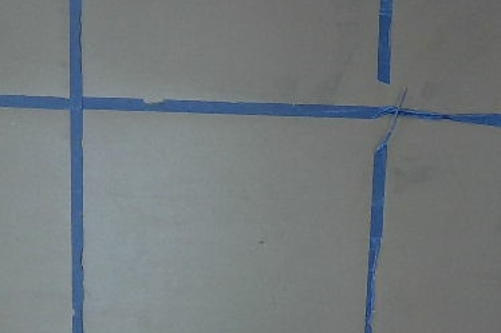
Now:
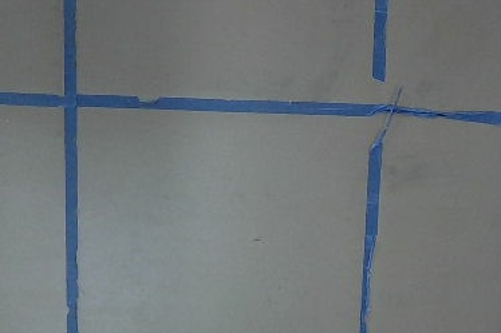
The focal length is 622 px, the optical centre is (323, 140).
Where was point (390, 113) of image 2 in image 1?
[395, 115]
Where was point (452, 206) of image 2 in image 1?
[456, 208]
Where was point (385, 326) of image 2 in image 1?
[389, 329]
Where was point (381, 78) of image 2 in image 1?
[386, 80]
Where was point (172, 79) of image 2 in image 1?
[177, 82]
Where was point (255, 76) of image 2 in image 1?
[260, 79]
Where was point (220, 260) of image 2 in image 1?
[225, 262]
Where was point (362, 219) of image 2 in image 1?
[367, 222]
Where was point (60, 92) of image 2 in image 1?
[66, 95]
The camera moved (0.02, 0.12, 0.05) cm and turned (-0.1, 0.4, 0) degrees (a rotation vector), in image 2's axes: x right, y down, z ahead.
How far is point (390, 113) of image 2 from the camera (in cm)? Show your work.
In image 1: (395, 115)
Lens distortion: small
With the camera's turn undone = (395, 115) rotated by (0.1, -0.4, 0) degrees = (391, 114)
Parallax in x = 391 - 390 = 1 px, too small to triangulate
Depth ≈ 49.3 cm
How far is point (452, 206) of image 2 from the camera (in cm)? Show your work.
In image 1: (456, 208)
Lens distortion: small
With the camera's turn undone = (456, 208) rotated by (0.1, -0.4, 0) degrees = (451, 207)
Parallax in x = 451 - 452 = -1 px, too small to triangulate
Depth ≈ 49.9 cm
